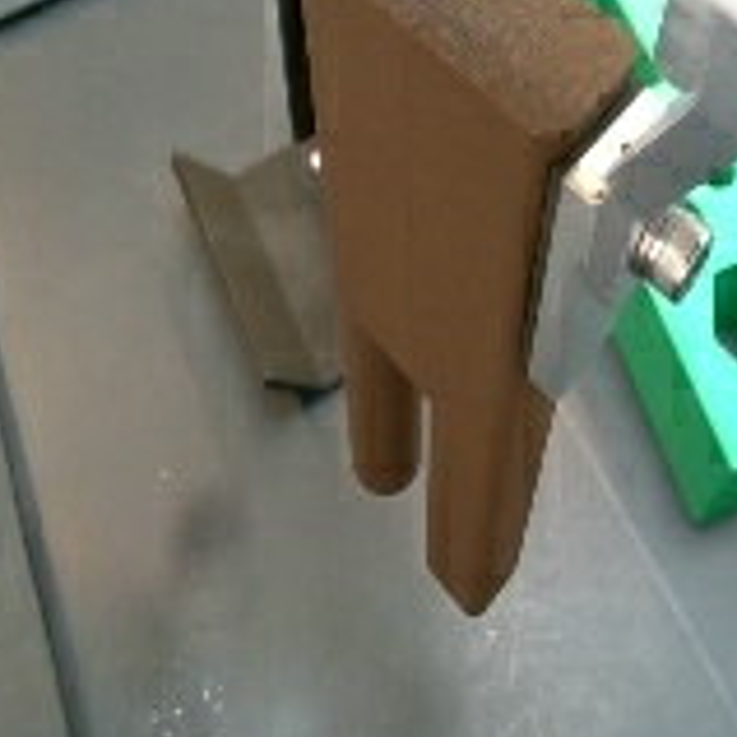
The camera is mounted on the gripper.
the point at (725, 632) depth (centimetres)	31.3
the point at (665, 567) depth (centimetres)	32.5
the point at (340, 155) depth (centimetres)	14.4
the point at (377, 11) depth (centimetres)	11.4
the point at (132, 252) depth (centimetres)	41.1
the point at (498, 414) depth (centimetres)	15.2
